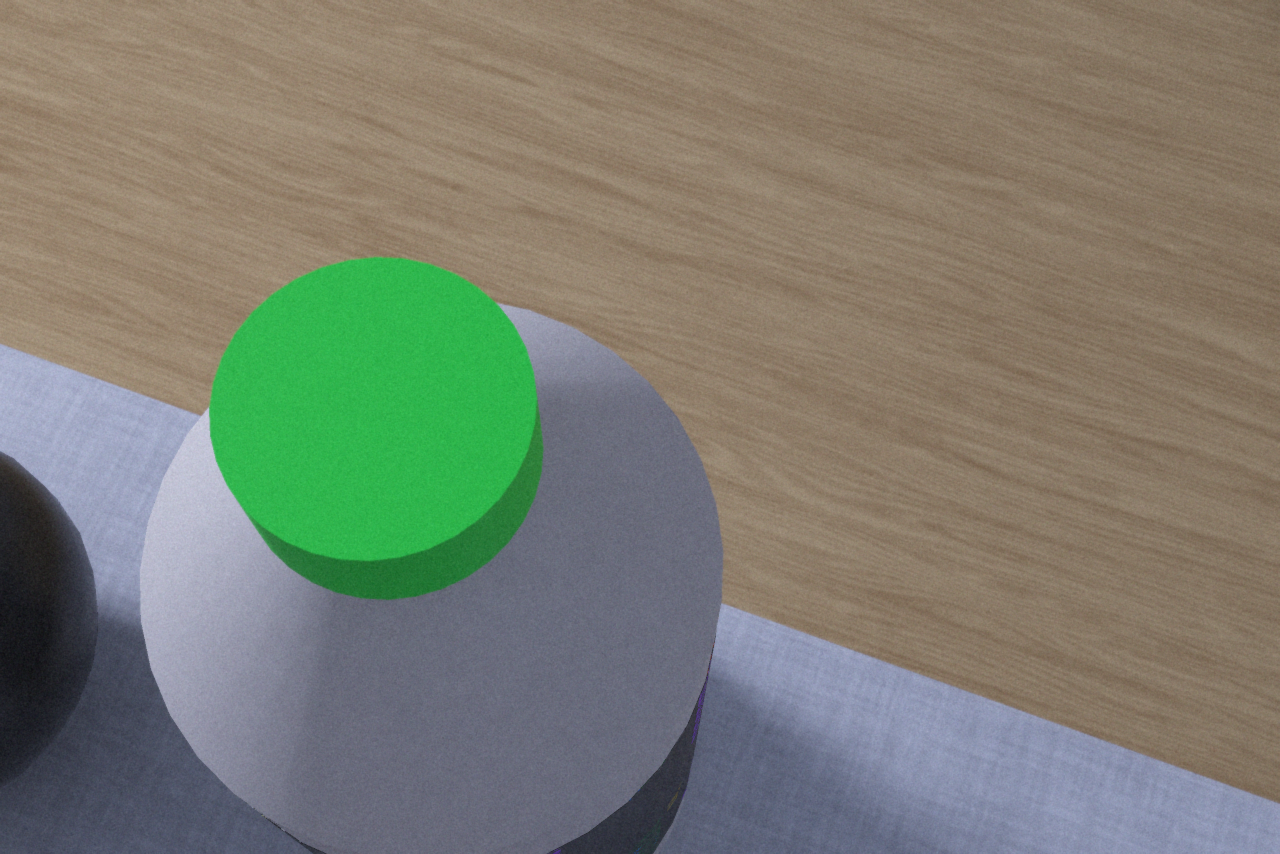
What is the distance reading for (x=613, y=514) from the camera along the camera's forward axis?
0.611 ft

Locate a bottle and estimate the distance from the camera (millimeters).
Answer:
(435, 576), 160 millimeters

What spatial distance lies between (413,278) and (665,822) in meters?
0.139

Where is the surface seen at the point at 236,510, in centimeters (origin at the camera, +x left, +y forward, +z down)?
(4.2, 18.0, 0.9)

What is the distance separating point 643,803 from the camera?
225 millimetres

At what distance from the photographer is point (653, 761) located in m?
0.203

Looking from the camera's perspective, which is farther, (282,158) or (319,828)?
(282,158)

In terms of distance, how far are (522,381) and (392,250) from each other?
1127mm

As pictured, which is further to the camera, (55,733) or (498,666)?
(55,733)

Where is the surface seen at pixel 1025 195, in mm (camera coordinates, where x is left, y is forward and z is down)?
(-288, 1284, -173)

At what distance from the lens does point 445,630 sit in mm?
173

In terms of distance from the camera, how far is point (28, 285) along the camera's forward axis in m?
1.254

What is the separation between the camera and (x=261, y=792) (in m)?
0.192

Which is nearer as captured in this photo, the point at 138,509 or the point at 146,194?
the point at 138,509

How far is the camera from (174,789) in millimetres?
309

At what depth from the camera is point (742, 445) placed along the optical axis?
121.1 centimetres

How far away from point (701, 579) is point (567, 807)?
3.0 centimetres
